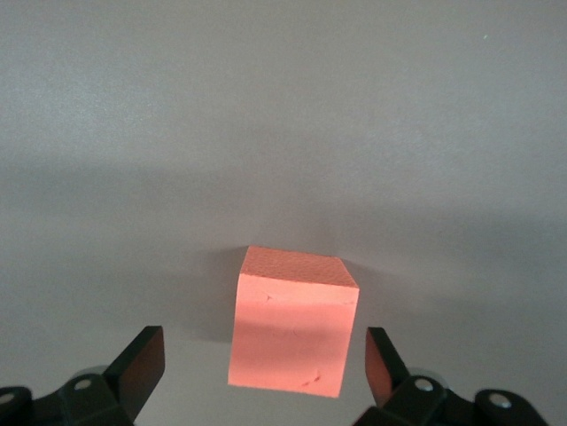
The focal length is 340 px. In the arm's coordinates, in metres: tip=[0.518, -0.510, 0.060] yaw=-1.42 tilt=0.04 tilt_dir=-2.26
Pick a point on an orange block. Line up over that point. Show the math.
Orange block: pixel (292, 324)
Spot straight below the gripper: (264, 345)
Gap right in the picture ≈ 0.014 m
Gap up in the picture ≈ 0.011 m
Picture right, in the arm's axes = (cos(yaw), sin(yaw)) = (cos(-1.42), sin(-1.42)) = (0.150, -0.989)
Picture up, in the arm's axes = (-sin(yaw), cos(yaw)) = (0.989, 0.150)
Move = gap right * picture right + gap up * picture up = 0.014 * (0.150, -0.989) + 0.011 * (0.989, 0.150) = (0.013, -0.012) m
Target = tip + move = (0.518, -0.510) + (0.013, -0.012) = (0.531, -0.522) m
Distance to move = sqrt(0.013^2 + (-0.012)^2) = 0.018 m
Already lined up (within 0.02 m)? 0.018 < 0.02, so yes
